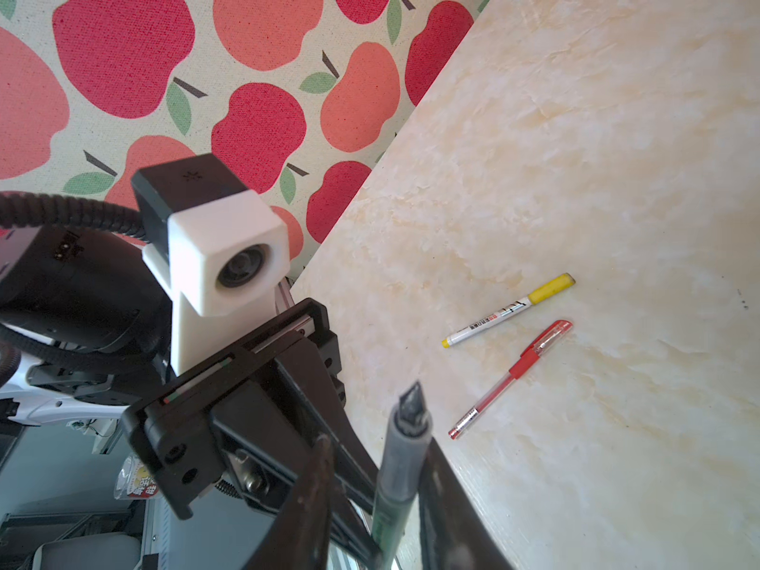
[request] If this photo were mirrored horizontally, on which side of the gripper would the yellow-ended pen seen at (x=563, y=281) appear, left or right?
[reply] Left
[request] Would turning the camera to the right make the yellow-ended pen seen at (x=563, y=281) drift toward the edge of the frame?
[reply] No
